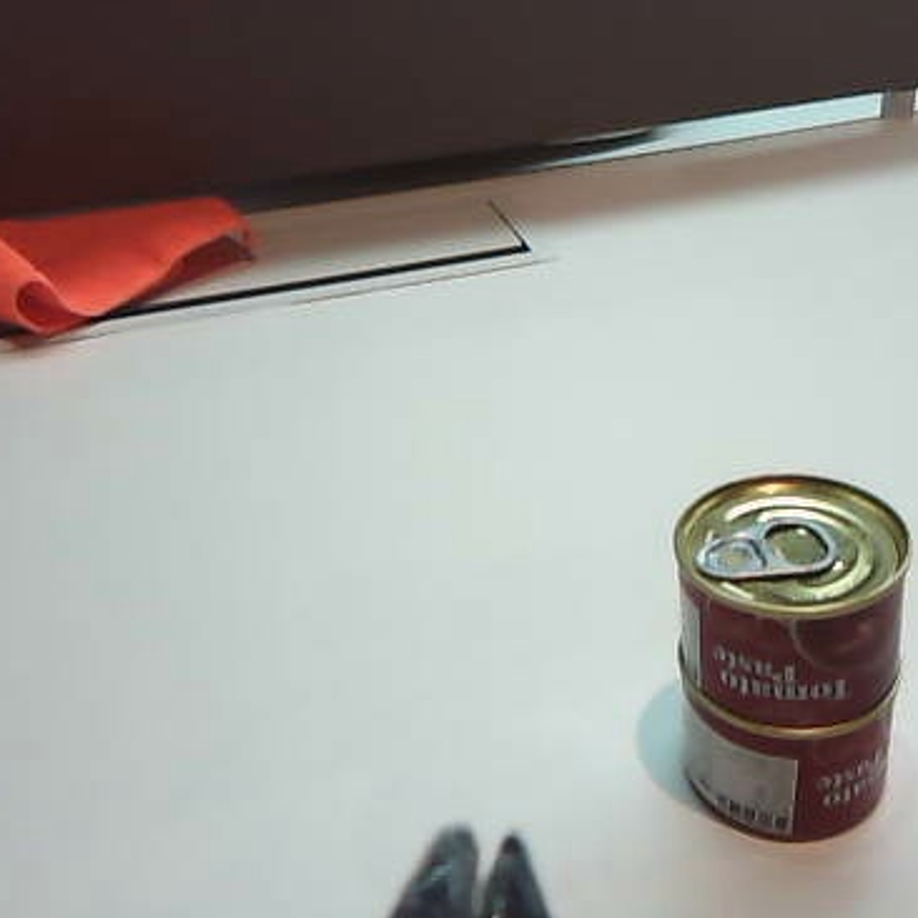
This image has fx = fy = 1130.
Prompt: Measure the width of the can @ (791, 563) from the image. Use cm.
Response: 5 centimetres

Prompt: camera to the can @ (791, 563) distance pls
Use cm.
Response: 26 centimetres

